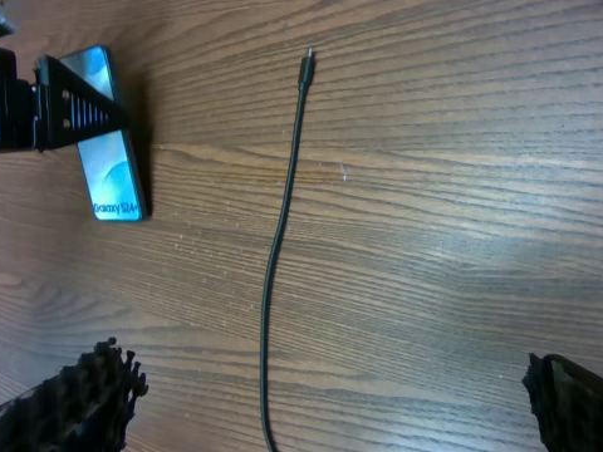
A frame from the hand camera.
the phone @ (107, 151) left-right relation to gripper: left
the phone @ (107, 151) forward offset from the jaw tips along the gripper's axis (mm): 289
